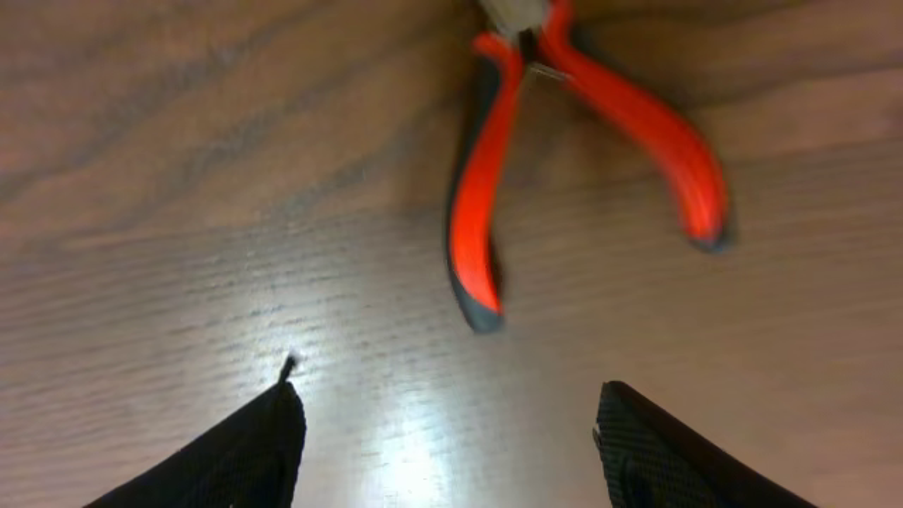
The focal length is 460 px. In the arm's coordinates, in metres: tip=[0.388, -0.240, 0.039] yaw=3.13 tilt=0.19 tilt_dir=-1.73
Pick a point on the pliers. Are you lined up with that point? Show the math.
Pliers: at (531, 41)
Where the gripper would land: (443, 325)
Offset right in the image ≈ 0.021 m
Offset up in the image ≈ 0.080 m
Image right, in the arm's axes = (cos(yaw), sin(yaw)) = (cos(3.13), sin(3.13)) = (-1.000, 0.012)
Image up, in the arm's axes = (-sin(yaw), cos(yaw)) = (-0.012, -1.000)
Move = offset right × image right + offset up × image up = 0.021 × (-1.000, 0.012) + 0.080 × (-0.012, -1.000) = (-0.022, -0.080) m
Target = tip + move = (0.388, -0.240) + (-0.022, -0.080) = (0.366, -0.320) m
Distance to move = √((-0.022)² + (-0.080)²) = 0.083 m
Lined up (within 0.02 m)? 0.083 ≥ 0.02, so no
